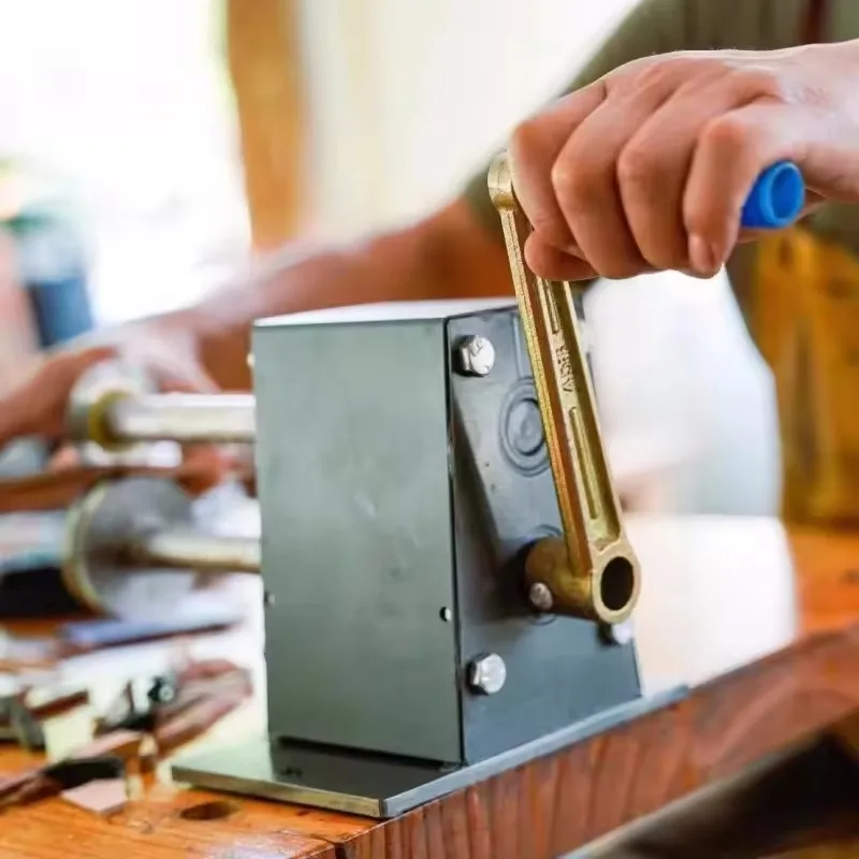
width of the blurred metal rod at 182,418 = 24 millimetres
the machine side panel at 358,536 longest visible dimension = 154 millimetres
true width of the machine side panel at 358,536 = 67 millimetres
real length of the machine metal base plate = 181 millimetres
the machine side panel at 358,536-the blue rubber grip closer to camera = The blue rubber grip
